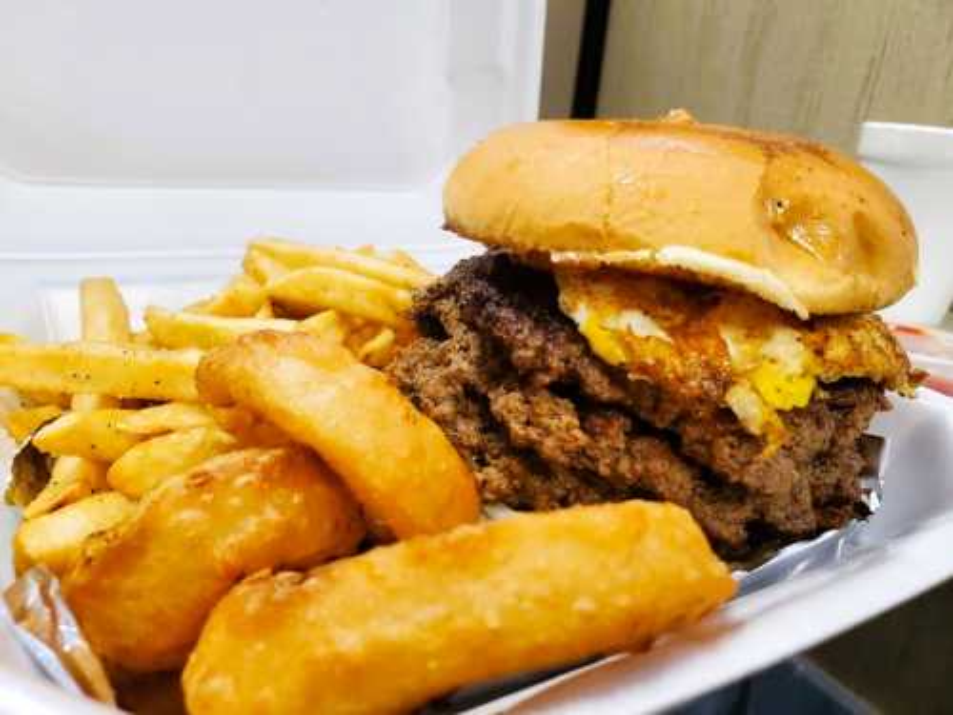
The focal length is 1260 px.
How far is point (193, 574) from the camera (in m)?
0.240
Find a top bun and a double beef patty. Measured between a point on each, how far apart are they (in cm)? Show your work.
Top bun: at (692, 208), depth ≈ 26.6 cm
Double beef patty: at (614, 418), depth ≈ 28.0 cm
Difference in the image plane ≈ 4.7 cm
Depth difference = 28.0 - 26.6 = 1.4 cm
Straight-line distance = √(difference in the image plane² + depth difference²) = √(4.7² + 1.4²) = 4.9 cm
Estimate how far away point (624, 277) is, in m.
0.280
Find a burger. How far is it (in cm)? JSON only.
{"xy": [668, 323], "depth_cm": 27.5}
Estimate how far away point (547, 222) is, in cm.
27.7
